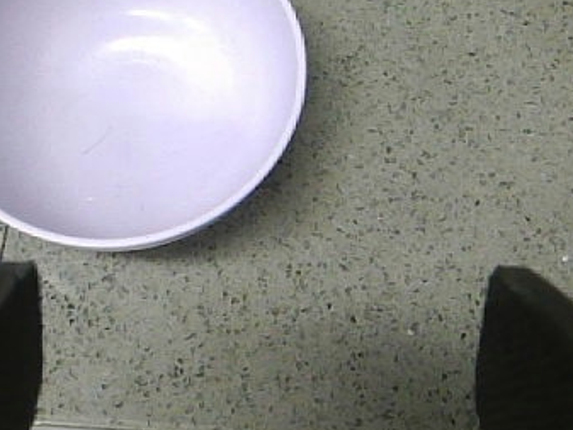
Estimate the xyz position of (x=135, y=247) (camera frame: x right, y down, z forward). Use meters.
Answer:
(-0.049, 0.010, 0.275)

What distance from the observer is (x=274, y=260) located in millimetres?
335

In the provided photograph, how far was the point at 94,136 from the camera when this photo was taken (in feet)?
1.10

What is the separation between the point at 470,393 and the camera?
1.066 feet

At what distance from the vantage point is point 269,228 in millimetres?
338

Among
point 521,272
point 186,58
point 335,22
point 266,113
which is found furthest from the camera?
point 335,22

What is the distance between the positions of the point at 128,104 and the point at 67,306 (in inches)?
3.27

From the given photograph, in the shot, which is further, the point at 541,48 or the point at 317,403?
the point at 541,48

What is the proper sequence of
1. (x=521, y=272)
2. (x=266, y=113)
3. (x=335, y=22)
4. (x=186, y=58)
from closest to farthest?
1. (x=521, y=272)
2. (x=266, y=113)
3. (x=186, y=58)
4. (x=335, y=22)

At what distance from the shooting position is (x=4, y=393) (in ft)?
0.34

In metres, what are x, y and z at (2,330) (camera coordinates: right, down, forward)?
(-0.033, 0.013, 0.101)

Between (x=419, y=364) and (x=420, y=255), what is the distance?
0.04 metres

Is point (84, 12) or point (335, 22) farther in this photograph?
point (335, 22)

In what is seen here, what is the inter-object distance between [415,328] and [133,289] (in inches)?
4.29

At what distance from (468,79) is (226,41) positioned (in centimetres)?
10.8

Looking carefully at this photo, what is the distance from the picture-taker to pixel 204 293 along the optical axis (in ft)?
1.08

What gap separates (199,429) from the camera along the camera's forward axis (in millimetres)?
317

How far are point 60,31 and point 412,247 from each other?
0.546ft

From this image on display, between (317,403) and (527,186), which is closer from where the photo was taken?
(317,403)

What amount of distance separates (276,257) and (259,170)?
62mm

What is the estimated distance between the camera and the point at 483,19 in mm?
373

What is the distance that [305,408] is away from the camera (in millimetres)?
321

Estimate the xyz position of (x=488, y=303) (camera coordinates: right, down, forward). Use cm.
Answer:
(2.8, 1.2, 12.0)
